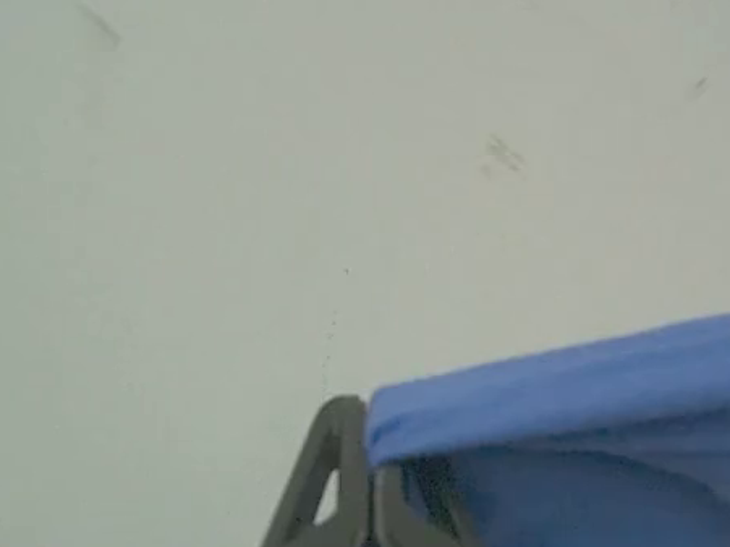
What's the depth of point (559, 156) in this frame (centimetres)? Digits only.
31.0
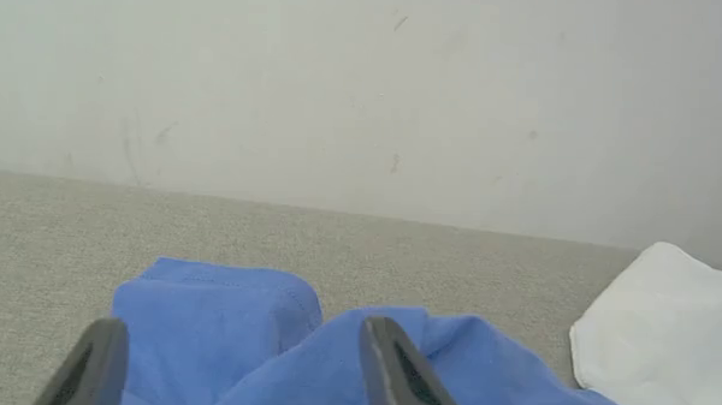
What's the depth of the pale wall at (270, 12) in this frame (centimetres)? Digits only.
52.4
